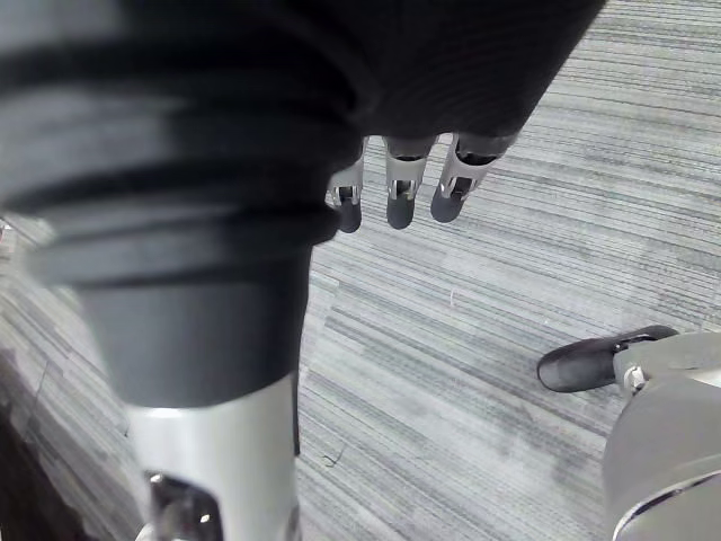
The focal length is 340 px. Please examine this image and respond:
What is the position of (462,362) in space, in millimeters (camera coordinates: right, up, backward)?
(189, -133, -578)

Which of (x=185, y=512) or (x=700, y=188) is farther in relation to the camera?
(x=700, y=188)

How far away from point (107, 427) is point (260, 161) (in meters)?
1.259

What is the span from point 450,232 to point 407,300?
5.72 inches

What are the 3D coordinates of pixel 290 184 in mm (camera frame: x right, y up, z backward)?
(-11, 17, -59)

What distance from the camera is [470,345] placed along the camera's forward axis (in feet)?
1.887

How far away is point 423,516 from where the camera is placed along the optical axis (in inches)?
22.91

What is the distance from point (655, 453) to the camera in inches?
7.38

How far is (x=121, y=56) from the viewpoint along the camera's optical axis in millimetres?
42

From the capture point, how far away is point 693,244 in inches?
18.67

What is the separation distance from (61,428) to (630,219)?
161.0cm

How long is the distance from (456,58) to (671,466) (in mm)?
221

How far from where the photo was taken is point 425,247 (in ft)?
2.068

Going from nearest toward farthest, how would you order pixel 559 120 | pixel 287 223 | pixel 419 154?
pixel 287 223, pixel 419 154, pixel 559 120

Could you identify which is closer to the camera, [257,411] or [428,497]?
[257,411]

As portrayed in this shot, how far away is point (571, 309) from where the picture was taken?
20.66 inches

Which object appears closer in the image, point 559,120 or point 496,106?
point 496,106

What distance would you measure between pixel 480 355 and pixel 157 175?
1.926 ft

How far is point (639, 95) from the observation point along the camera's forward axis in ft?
1.711

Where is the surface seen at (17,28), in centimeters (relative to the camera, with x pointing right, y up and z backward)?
(-4.1, 3.2, -4.0)

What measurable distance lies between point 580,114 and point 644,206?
0.180 meters

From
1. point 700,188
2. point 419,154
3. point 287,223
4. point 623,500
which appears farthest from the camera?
point 700,188

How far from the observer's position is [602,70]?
547 millimetres
